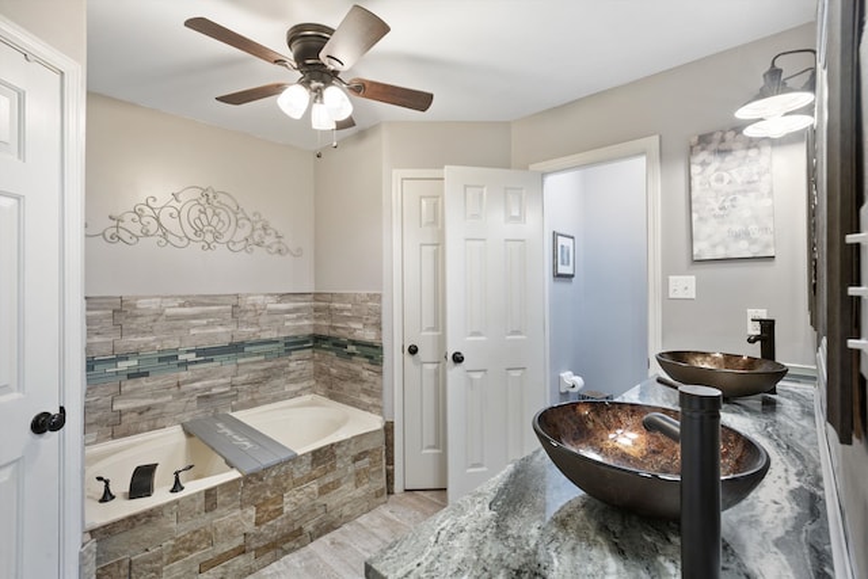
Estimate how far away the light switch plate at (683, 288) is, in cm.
201.0
